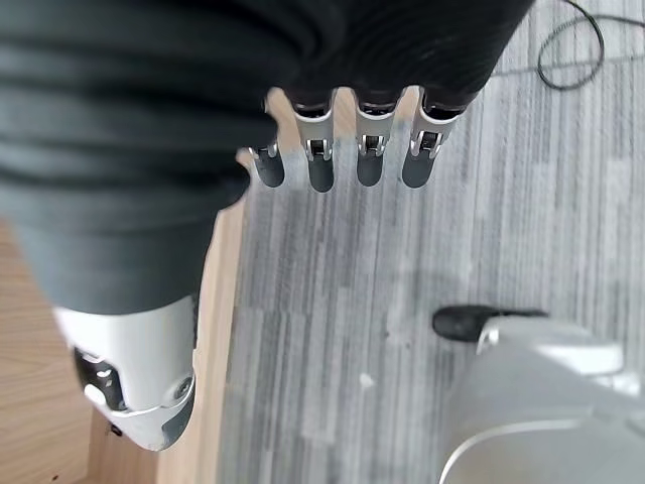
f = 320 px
Query: What depth would a depth sensor at the camera report for the spot at (195, 420), in centimetres?
Result: about 70 centimetres
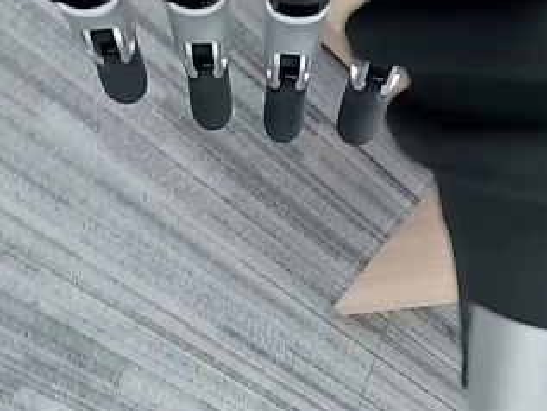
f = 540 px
Query: What depth would a depth sensor at the camera report for the spot at (173, 232), in centimetres?
Result: about 67 centimetres
